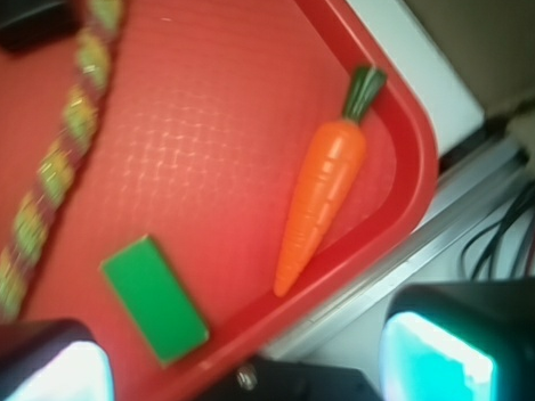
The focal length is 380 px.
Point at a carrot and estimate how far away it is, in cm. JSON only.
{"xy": [322, 196], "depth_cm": 18.6}
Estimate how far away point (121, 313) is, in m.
0.20
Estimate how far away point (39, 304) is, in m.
0.20
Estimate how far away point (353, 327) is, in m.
0.21
